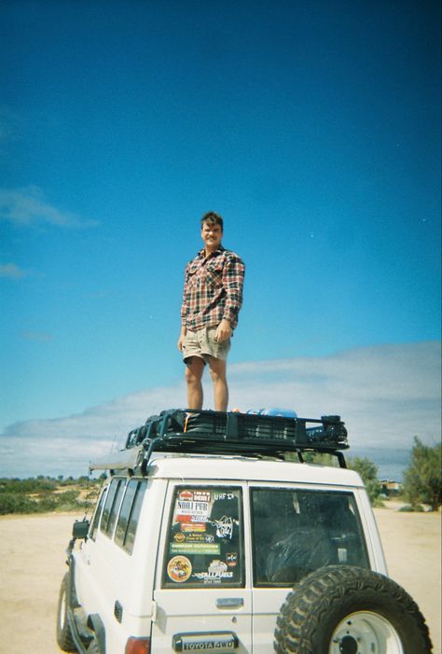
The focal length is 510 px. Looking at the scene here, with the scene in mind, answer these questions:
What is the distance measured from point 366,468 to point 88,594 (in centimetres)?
2998

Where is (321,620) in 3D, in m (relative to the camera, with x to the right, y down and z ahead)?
(0.54, 1.58, 2.73)

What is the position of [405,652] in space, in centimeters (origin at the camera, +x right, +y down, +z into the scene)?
(104, 184, 288)

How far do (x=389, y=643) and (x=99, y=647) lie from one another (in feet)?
5.79

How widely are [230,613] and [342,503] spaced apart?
3.44 feet

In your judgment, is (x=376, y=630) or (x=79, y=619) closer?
(x=376, y=630)

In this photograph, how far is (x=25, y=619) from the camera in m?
7.53

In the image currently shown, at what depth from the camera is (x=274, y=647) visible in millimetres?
2844

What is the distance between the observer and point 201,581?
9.83 ft

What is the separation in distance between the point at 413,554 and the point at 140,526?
1673 cm

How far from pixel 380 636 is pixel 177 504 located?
139cm

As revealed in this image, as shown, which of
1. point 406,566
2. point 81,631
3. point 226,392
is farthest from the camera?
point 406,566

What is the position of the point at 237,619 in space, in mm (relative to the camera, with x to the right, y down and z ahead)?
(95, 1700, 2949)

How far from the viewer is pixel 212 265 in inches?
210

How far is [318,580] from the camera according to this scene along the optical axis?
286 centimetres

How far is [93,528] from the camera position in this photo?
17.6 feet

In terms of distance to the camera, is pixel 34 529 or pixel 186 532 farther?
pixel 34 529

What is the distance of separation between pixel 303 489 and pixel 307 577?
58cm

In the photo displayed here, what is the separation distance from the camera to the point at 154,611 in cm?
280

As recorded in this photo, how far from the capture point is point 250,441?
11.9 feet

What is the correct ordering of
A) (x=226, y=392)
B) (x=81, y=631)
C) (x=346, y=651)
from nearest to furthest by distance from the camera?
(x=346, y=651) < (x=81, y=631) < (x=226, y=392)

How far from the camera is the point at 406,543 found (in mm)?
18641
